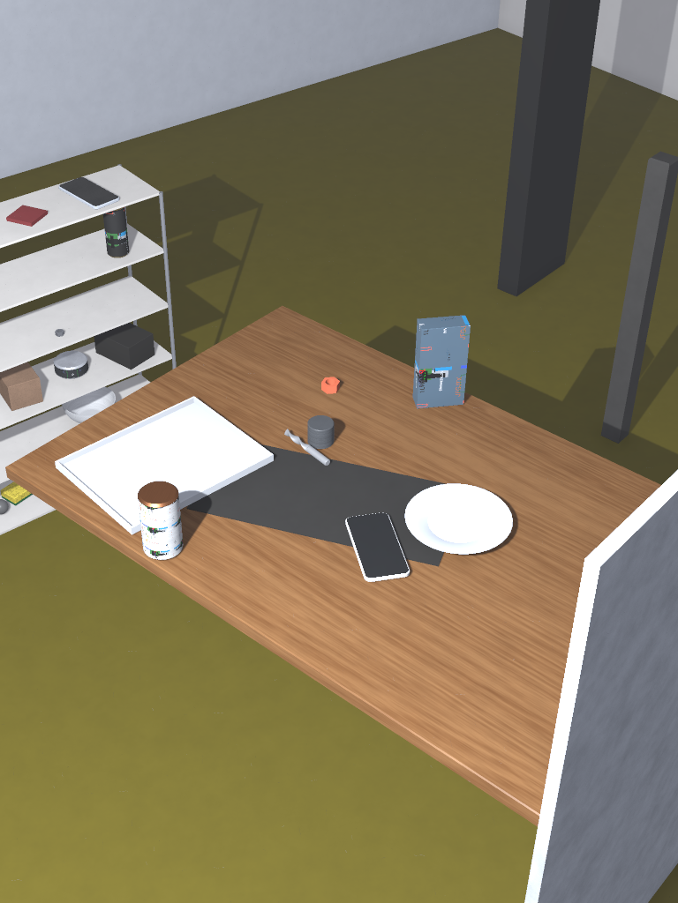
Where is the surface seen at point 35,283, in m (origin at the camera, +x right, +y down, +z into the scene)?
(-0.713, -0.395, 3.055)

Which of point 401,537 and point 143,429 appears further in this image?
point 143,429

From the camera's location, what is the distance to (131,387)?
11.603 ft

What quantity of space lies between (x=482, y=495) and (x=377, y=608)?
1.072ft

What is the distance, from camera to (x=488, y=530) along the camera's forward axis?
2.204 metres

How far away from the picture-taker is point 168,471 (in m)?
2.321

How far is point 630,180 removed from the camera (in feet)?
16.180

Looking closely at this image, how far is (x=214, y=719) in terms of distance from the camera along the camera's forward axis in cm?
283.5

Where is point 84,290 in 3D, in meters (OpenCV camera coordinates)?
(-0.832, -0.526, 4.246)

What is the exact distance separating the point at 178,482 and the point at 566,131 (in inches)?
89.14

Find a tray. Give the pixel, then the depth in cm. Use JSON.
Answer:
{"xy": [163, 453], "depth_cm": 236.2}

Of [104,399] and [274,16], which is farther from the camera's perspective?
[274,16]

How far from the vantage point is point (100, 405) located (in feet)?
11.328

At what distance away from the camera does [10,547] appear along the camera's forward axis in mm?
3264

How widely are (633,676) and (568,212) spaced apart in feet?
9.148

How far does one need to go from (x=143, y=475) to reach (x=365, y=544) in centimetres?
43.3

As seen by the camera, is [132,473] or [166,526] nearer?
[166,526]

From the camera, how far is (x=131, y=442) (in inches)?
93.98
